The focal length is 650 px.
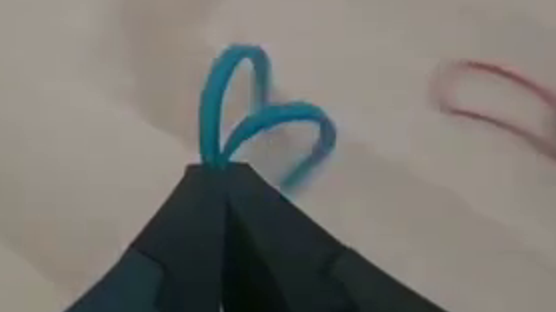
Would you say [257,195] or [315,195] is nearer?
[257,195]

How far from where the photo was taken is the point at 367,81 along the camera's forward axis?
0.321 metres

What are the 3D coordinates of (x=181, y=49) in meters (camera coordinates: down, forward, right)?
(-0.054, 0.323, -0.049)

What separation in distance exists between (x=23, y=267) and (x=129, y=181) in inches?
2.68

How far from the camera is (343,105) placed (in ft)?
1.049

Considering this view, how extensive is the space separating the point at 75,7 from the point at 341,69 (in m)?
0.140

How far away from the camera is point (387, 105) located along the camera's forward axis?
32.0 cm

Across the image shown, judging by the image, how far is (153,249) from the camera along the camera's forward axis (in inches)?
2.95

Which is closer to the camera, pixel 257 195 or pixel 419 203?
pixel 257 195

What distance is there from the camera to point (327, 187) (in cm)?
31.5

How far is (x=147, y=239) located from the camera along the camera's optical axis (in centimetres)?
7.8

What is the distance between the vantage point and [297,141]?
318 mm

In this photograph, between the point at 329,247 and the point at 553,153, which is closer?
the point at 329,247

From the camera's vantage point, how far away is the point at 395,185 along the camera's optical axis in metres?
0.316

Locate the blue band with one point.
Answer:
(247, 123)

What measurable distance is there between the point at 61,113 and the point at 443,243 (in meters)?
0.191

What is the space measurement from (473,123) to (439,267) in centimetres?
6.7

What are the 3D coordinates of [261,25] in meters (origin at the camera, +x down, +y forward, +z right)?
(-0.065, 0.324, -0.009)
